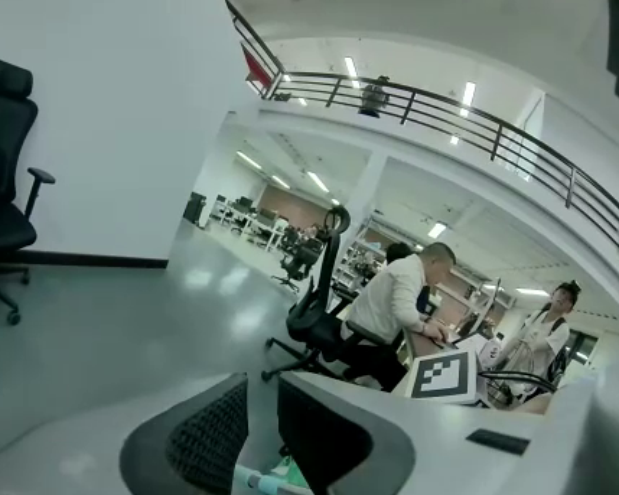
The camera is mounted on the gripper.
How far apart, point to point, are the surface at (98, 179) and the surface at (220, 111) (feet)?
3.7

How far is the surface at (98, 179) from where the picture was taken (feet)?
3.3

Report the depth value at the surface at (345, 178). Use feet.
16.9

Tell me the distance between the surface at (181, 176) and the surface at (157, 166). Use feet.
0.8

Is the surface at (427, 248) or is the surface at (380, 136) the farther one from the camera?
surface at (380, 136)

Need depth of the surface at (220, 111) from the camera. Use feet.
5.3

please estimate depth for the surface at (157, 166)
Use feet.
4.5

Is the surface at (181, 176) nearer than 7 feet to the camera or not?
yes

